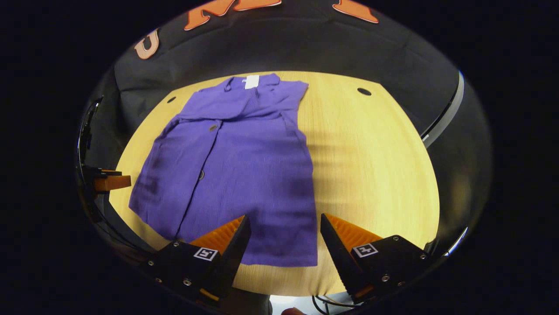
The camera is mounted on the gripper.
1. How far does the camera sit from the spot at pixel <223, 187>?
Depth: 0.205 m.
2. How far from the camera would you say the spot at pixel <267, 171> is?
Estimated at 0.220 m.
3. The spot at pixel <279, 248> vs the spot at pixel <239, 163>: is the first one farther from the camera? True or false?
False.
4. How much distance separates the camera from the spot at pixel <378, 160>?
The spot at pixel <378, 160> sits about 0.235 m away.
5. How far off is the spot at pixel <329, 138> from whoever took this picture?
0.268 m, roughly.
